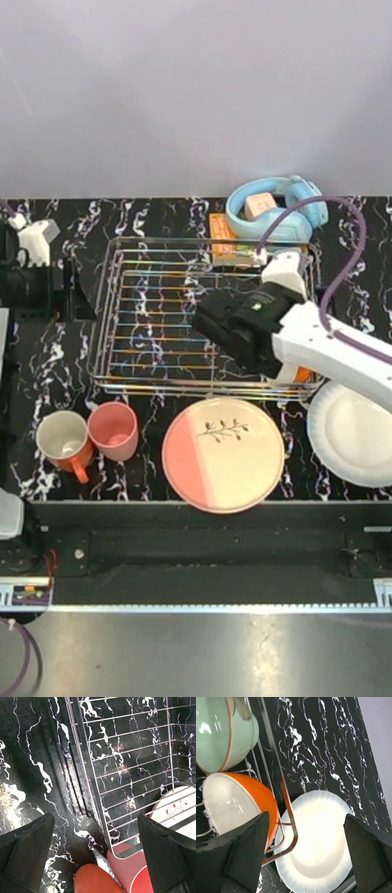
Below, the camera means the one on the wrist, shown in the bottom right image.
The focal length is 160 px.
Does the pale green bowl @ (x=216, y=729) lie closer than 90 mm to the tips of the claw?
no

